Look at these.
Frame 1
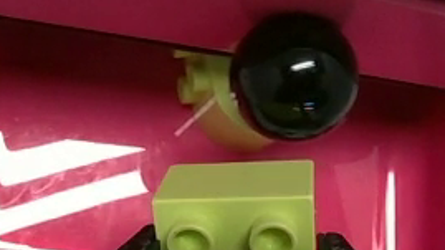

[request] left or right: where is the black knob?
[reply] right
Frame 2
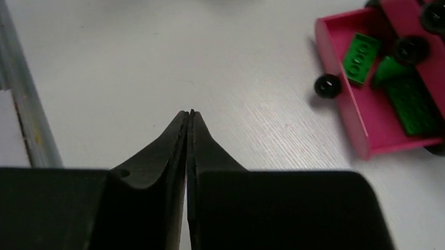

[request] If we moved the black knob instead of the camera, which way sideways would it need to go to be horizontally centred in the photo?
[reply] left
